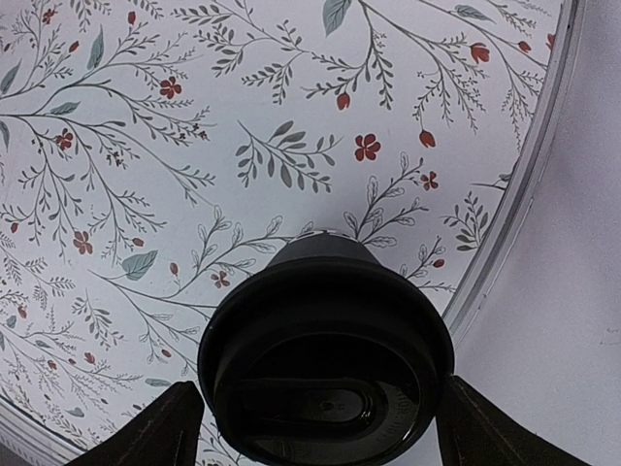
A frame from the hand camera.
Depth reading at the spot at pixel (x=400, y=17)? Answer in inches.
approximately 6.8 in
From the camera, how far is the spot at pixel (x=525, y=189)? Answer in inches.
approximately 8.1 in
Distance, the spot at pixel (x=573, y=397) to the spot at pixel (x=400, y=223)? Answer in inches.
approximately 6.2 in
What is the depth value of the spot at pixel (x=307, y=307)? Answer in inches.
approximately 3.4 in
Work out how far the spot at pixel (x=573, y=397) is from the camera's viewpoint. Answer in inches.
approximately 5.3 in
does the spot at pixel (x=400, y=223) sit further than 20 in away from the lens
no
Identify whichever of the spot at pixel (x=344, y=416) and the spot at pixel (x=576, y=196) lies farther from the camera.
the spot at pixel (x=576, y=196)
